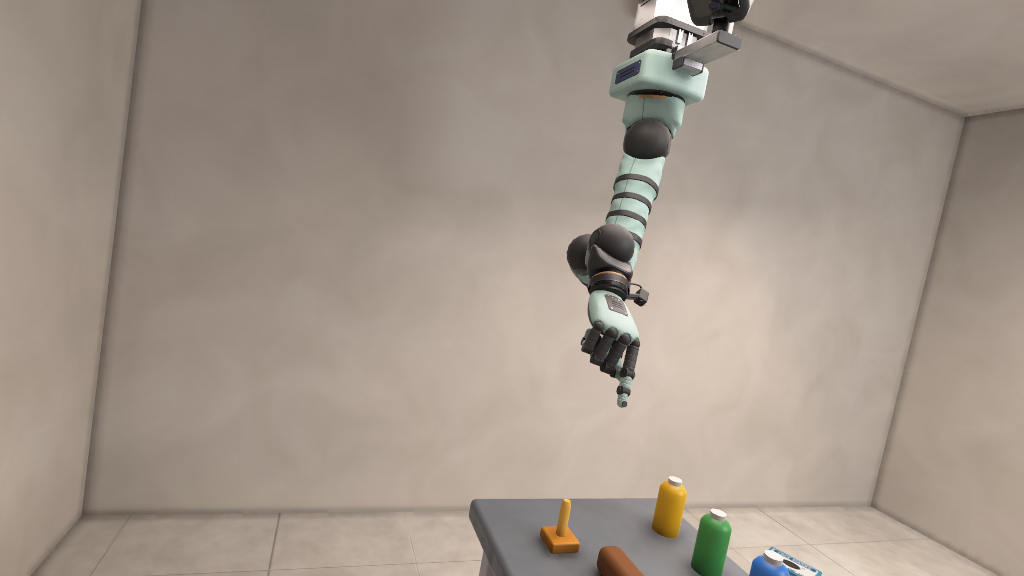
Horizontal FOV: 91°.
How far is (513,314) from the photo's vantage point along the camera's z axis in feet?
7.380

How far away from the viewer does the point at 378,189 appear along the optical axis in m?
1.993

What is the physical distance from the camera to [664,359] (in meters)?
2.548

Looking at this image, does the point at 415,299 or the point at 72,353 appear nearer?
the point at 72,353

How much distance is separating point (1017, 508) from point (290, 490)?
3.497 meters

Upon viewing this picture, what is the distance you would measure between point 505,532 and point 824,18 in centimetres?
255.4

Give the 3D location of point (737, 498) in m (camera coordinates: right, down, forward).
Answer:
(1.260, 1.176, 2.837)

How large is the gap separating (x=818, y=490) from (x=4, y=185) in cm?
381.3

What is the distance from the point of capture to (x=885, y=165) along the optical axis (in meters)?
2.868

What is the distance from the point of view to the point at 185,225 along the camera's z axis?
5.893 ft

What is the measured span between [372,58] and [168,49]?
668mm

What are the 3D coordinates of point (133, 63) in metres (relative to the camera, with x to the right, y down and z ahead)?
(-1.254, -0.744, 1.681)

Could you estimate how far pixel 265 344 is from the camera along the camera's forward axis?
193.4cm

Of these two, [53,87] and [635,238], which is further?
[53,87]

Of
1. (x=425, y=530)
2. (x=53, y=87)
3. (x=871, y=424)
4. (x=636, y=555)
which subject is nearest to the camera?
(x=636, y=555)

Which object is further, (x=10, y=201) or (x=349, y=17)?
(x=349, y=17)

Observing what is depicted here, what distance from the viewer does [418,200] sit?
204.9 cm

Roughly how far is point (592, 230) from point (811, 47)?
1477 millimetres

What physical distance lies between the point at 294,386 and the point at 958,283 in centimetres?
359.2

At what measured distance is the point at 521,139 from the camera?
215.5cm

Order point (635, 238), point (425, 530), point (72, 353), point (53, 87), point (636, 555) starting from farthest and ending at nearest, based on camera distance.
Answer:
1. point (425, 530)
2. point (72, 353)
3. point (53, 87)
4. point (635, 238)
5. point (636, 555)

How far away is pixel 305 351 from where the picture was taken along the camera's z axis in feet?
6.510

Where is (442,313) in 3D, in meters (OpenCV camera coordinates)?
(-0.294, 0.108, 2.143)
